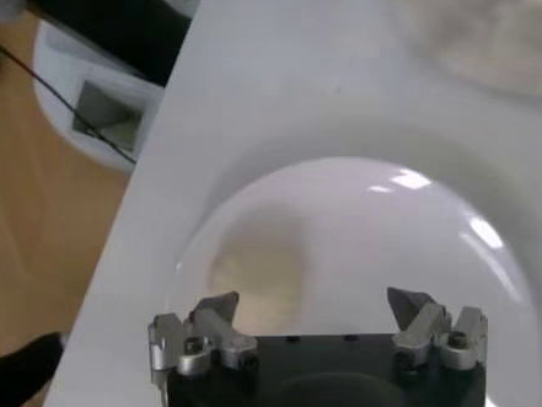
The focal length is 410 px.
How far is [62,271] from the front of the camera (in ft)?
4.070

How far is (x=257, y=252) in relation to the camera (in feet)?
1.188

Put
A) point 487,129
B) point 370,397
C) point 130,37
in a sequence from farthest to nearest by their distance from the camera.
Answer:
1. point 130,37
2. point 487,129
3. point 370,397

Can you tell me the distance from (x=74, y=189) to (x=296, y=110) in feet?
3.513

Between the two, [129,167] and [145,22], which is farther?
[129,167]

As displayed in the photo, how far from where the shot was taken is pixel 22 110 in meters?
1.316

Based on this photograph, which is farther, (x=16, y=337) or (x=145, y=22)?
(x=16, y=337)

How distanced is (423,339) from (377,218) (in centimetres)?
20.6

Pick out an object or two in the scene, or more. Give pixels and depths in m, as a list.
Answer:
- plate [401,250]: 0.348 m
- blurred baozi [257,268]: 0.363 m

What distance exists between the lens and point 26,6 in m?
0.738

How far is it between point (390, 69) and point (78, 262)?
113.7 cm

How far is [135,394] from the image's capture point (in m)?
0.375

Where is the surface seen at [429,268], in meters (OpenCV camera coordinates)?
(0.139, 0.057, 0.342)

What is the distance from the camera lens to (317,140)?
37.8cm

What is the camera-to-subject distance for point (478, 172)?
35.2 cm

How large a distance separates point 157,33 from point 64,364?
2.357ft

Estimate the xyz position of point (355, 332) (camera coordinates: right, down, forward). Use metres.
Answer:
(0.076, 0.115, 0.353)

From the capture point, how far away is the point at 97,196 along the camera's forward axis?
1.248 metres
